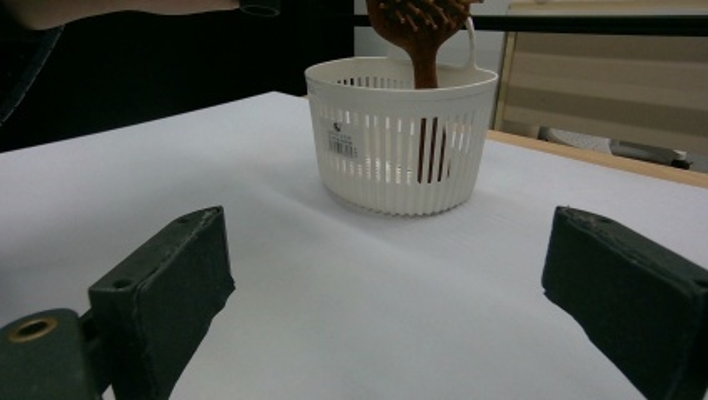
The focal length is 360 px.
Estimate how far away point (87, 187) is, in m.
0.356
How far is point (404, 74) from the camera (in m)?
0.345
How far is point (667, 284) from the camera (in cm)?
6.0
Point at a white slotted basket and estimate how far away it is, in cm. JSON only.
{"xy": [399, 134], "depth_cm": 25.3}
